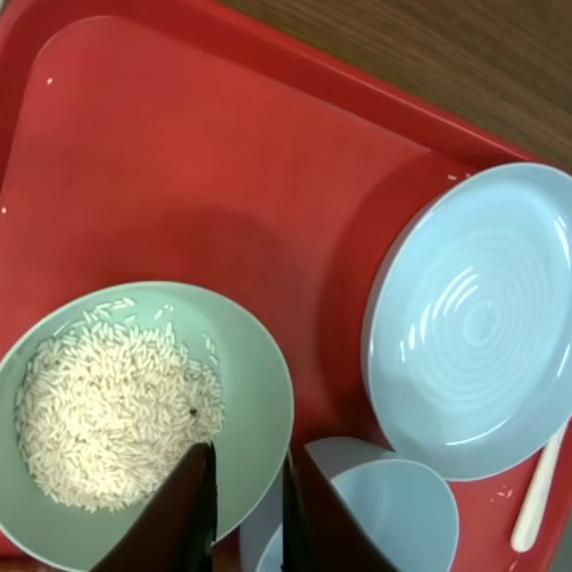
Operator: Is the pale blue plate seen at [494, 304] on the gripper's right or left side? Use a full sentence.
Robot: For alignment with the pale blue plate seen at [494, 304], the direction of travel is right.
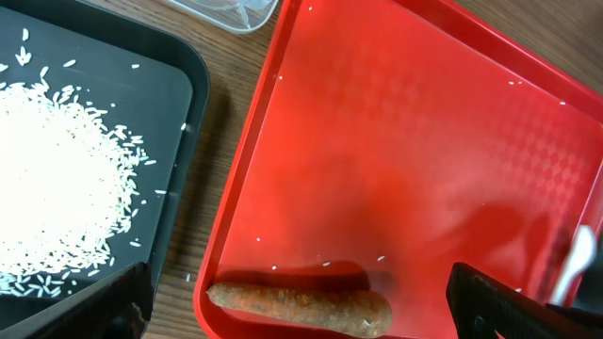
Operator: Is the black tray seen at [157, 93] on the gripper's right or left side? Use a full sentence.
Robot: For alignment with the black tray seen at [157, 93], the direction of travel is left.
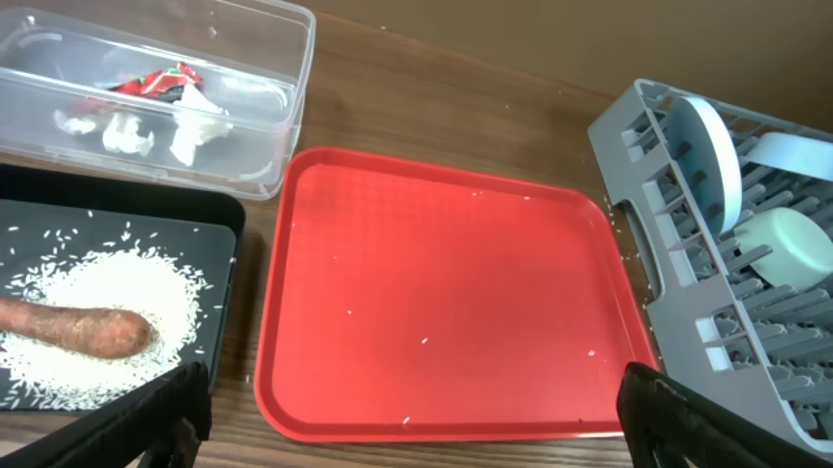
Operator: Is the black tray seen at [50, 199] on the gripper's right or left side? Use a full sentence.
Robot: For alignment with the black tray seen at [50, 199], the direction of travel is left.
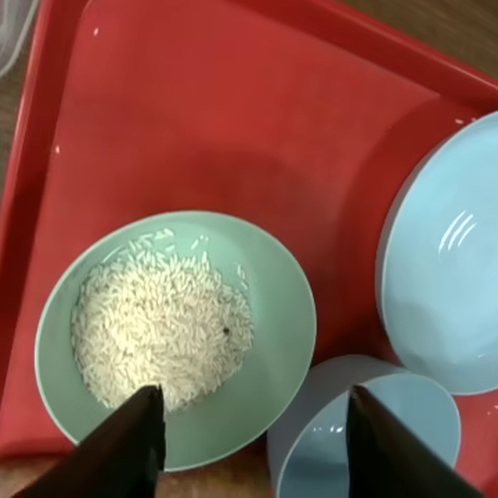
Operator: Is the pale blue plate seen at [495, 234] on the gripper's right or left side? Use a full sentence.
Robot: For alignment with the pale blue plate seen at [495, 234], the direction of travel is right.
